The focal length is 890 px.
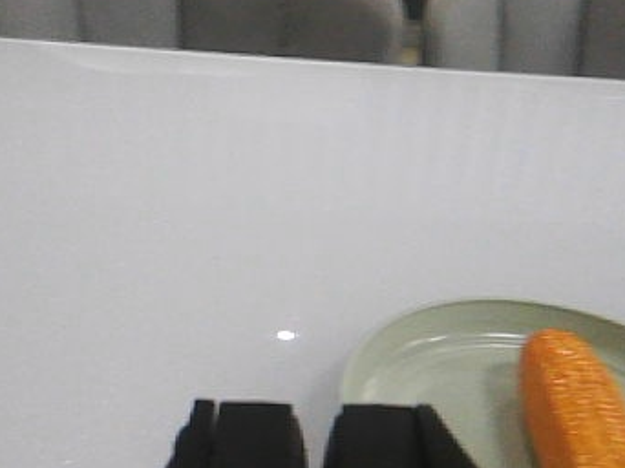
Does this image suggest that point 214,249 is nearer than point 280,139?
Yes

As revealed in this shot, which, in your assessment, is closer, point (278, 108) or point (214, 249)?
point (214, 249)

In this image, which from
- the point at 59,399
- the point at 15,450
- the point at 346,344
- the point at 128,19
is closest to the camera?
the point at 15,450

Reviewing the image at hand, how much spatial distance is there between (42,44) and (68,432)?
0.54 m

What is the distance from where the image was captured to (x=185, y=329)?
470mm

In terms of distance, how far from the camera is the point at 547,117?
813 millimetres

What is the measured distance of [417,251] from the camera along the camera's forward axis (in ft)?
1.86

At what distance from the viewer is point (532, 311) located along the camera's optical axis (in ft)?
1.53

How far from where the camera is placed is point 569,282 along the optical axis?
55.2cm

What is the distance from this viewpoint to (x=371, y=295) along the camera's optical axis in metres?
0.52

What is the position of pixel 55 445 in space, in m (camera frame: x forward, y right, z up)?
(0.386, -0.111, -0.091)

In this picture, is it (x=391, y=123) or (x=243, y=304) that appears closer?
(x=243, y=304)

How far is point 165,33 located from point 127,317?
72.7 cm

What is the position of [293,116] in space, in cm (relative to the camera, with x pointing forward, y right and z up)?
(75.5, -1.6, 9.9)

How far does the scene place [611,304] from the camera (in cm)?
53.4

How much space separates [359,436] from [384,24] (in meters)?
1.00

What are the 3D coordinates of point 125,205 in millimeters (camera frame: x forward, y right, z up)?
(587, -122, 18)

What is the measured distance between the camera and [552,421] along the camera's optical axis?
1.209 ft

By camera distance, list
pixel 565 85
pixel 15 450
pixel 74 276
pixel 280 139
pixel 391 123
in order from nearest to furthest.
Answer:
1. pixel 15 450
2. pixel 74 276
3. pixel 280 139
4. pixel 391 123
5. pixel 565 85

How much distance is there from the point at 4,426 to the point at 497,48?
0.93 metres

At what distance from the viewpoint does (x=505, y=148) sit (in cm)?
73.7

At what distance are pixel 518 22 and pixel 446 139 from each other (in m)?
0.51

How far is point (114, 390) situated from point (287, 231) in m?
0.19
